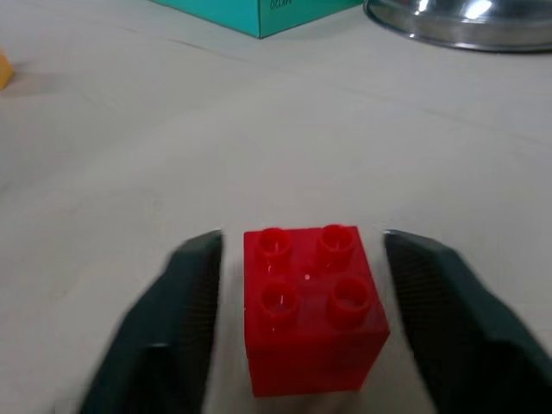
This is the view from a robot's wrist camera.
Q: What's the 3D distance pixel (190,265) to pixel (283,234)? (in cm) Answer in a sentence.
A: The distance is about 2.5 cm.
Q: I want to know how far pixel (475,32) is from the camera. (in cm) Answer in a sentence.
A: I'd say 26.6 cm.
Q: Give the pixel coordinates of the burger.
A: I don't see any burger in this image.
Q: I want to know how far the red cube @ (310,302) is from the camera. (in cm) Tell me briefly.
A: About 8.2 cm.
